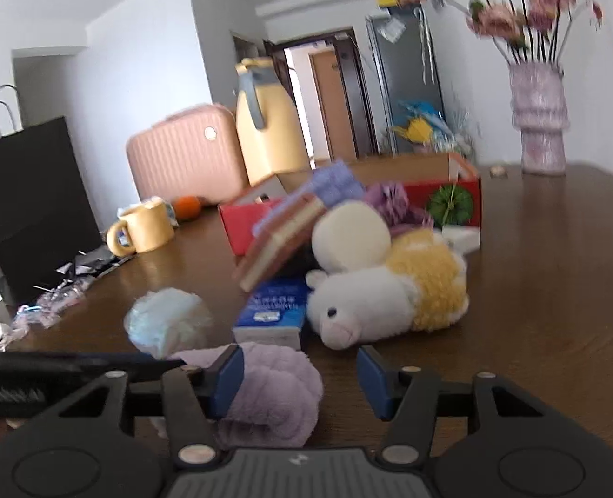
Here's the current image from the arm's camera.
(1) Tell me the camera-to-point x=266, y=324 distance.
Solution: 248 mm
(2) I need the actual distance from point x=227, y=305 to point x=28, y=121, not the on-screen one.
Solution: 4822 mm
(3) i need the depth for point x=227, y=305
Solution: 345 mm
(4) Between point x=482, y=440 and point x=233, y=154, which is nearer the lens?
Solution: point x=482, y=440
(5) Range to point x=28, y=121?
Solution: 3164 mm
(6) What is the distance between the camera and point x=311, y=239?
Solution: 286 mm
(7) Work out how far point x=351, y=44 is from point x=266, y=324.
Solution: 4966 mm
